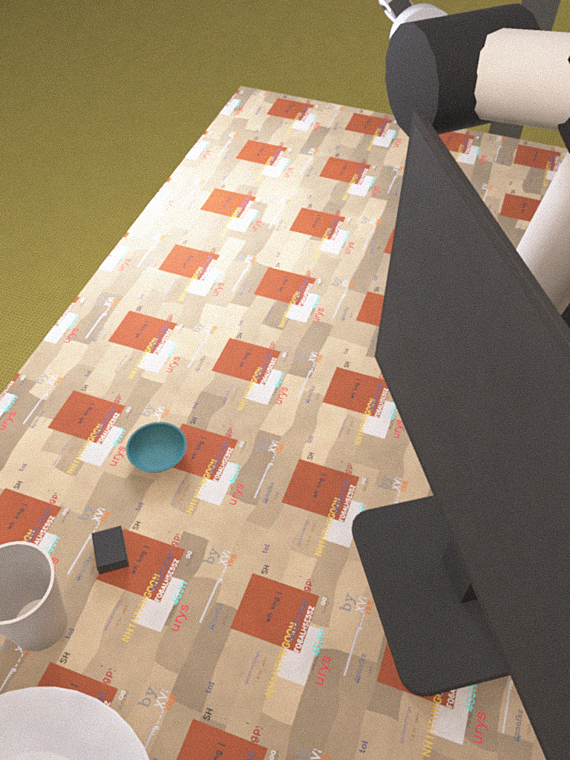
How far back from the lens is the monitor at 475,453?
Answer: About 64.8 cm
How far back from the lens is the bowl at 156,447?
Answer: About 92.7 cm
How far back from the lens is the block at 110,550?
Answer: About 82.0 cm
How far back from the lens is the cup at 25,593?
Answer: About 78.0 cm
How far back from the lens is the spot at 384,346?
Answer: About 85.9 cm
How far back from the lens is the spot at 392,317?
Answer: About 80.9 cm
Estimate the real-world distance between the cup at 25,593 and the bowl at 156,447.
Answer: About 23.8 cm
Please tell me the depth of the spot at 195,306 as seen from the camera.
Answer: About 109.6 cm
